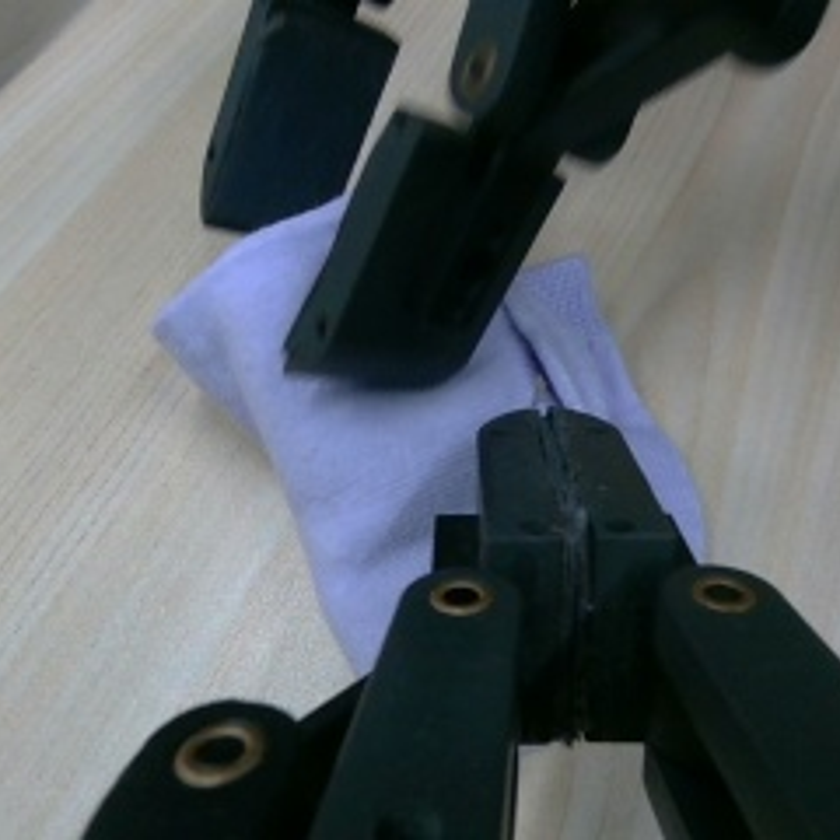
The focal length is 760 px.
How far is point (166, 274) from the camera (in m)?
0.16
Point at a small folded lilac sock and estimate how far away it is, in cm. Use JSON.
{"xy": [390, 435], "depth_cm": 11.5}
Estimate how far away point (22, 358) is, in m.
0.15
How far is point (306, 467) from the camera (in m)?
0.12
